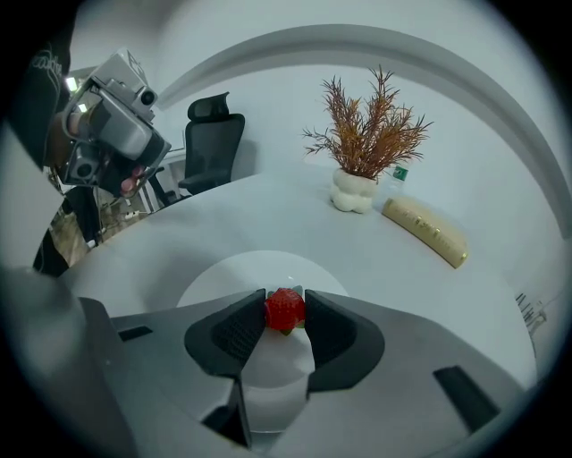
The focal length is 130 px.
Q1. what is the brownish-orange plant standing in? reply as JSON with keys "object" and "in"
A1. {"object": "brownish-orange plant", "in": "white vase"}

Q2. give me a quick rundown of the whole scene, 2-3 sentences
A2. A gripper with black fingertips holds a red strawberry-like item over a white plate on a white table. Further back on the table are a white vase with a brownish-orange plant and a long yellowish object. A black office chair is in the background, and another grey gripper-like device is on the left.

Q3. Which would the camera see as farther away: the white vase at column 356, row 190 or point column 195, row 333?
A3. white vase at column 356, row 190

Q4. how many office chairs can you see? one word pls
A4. One

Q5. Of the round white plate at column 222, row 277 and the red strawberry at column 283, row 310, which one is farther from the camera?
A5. round white plate

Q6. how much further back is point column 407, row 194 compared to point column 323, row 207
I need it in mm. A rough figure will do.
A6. 267

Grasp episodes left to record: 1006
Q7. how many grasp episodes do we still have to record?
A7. There are 1006 grasp episodes left to record.

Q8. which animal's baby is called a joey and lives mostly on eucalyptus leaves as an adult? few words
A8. The koala

